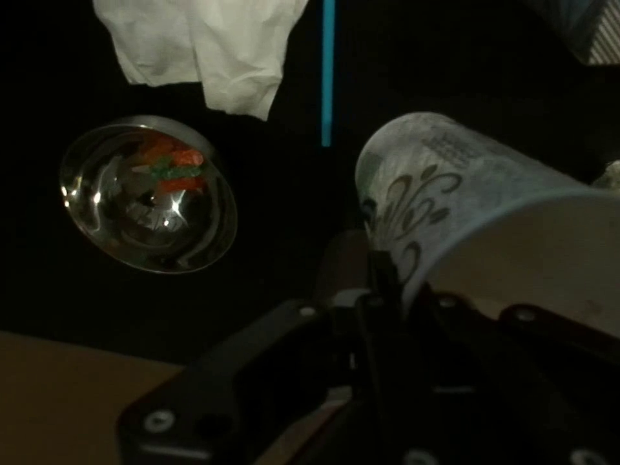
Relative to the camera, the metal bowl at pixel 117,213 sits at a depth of 0.33 metres.
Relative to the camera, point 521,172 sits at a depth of 0.14 metres.
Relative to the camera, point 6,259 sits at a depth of 0.45 metres.
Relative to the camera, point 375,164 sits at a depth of 0.20 metres.
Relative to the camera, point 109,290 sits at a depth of 0.47 metres.
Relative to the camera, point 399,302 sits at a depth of 0.13 metres.
